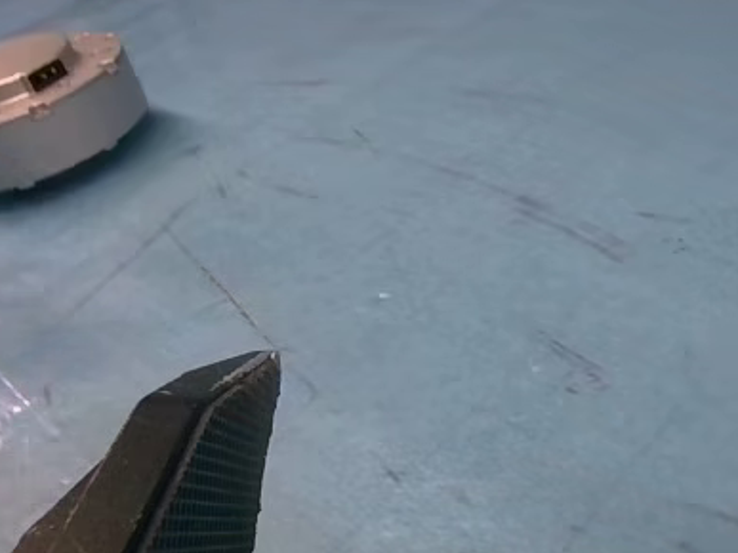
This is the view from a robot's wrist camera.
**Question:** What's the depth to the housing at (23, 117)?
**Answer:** 295 mm or so.

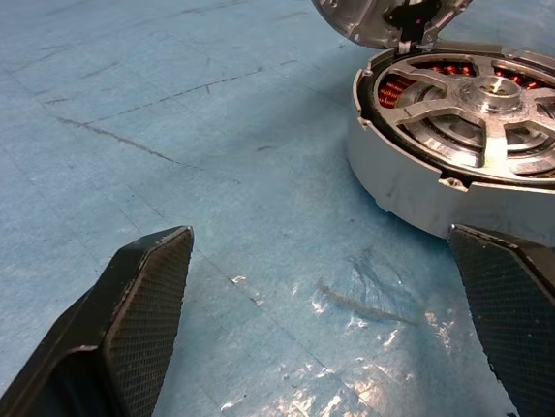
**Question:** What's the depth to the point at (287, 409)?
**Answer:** 94 mm or so.

